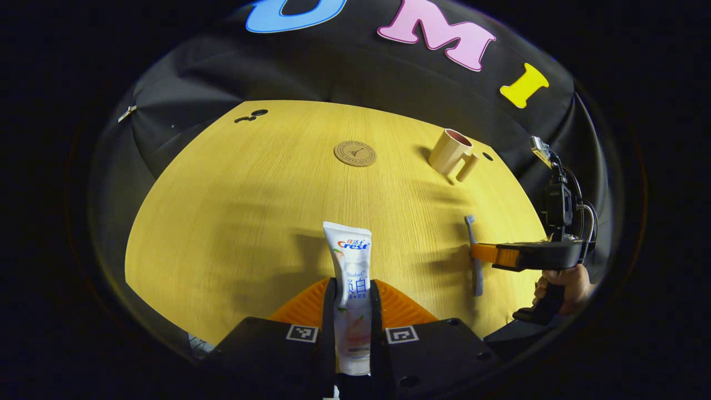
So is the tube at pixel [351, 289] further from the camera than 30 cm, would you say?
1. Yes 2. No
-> 2
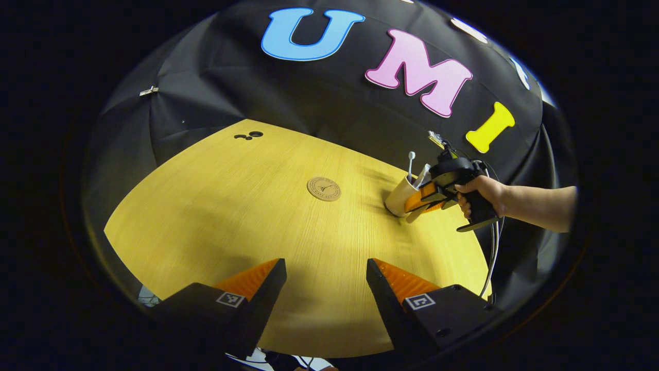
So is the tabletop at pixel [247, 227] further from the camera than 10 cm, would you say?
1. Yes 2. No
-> 1
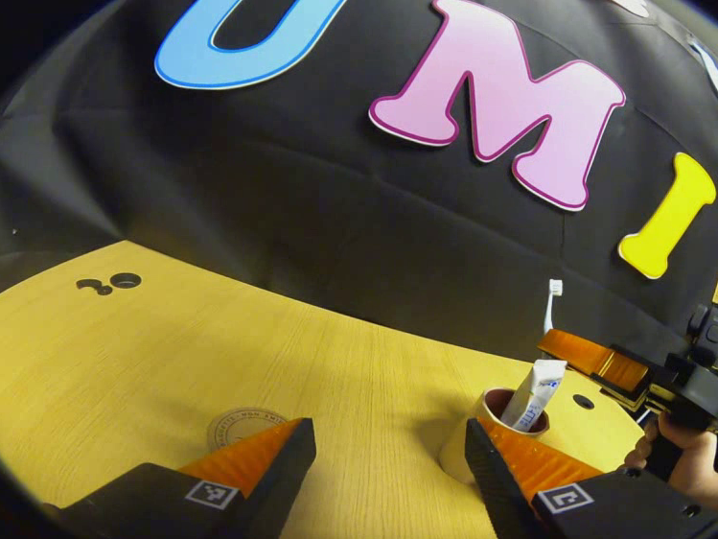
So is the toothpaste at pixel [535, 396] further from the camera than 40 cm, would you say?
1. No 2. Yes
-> 1
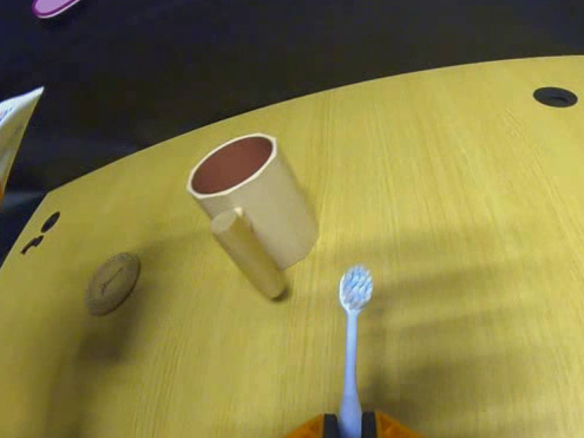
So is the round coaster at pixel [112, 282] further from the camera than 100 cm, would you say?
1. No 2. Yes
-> 1
